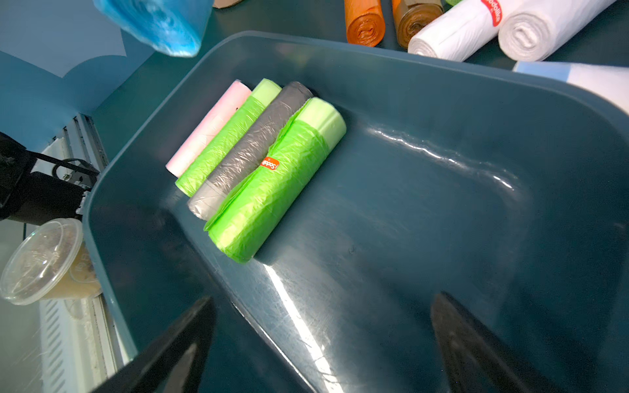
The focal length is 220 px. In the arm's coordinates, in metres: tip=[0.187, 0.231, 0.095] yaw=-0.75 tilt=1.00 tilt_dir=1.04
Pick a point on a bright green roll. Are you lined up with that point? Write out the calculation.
Bright green roll: at (267, 89)
Going straight down, the gripper lands at: (357, 315)
Error right in the picture: about -0.076 m
Error up in the picture: about 0.211 m
Picture right, in the arm's axes = (cos(yaw), sin(yaw)) = (cos(-0.75), sin(-0.75)) = (0.732, -0.682)
Picture up, in the arm's axes = (-sin(yaw), cos(yaw)) = (0.682, 0.732)
Move = error right * picture right + error up * picture up = -0.076 * (0.732, -0.682) + 0.211 * (0.682, 0.732) = (0.088, 0.206) m
Target = tip + move = (0.187, 0.231) + (0.088, 0.206) = (0.275, 0.437) m
Distance to move = sqrt(0.088^2 + 0.206^2) = 0.224 m
Lined up (within 0.02 m)? 0.224 >= 0.02, so no
